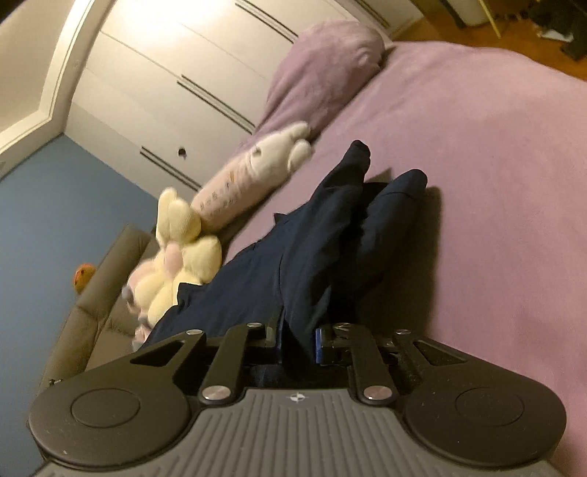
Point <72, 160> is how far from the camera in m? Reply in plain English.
Its depth is about 1.99 metres.
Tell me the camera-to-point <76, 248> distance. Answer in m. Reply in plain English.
About 1.77 metres.
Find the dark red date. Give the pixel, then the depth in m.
I'd need a view that shows the dark red date, and this one doesn't.
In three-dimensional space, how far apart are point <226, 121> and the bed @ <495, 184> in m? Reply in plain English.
I get 2.22 metres.
